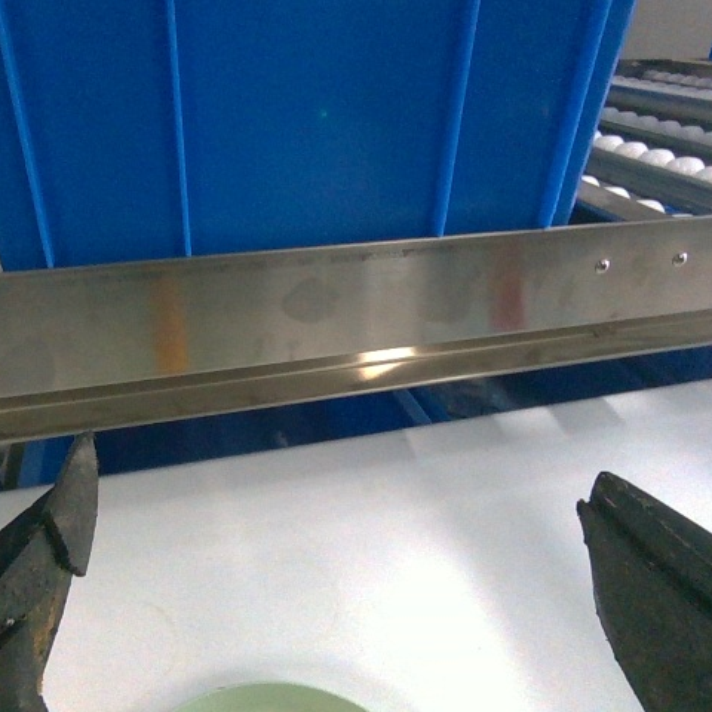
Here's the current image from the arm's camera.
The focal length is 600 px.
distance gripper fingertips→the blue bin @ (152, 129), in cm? ~21.9cm.
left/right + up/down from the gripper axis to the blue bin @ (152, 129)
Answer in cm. Left by 6.4cm, up by 2.6cm.
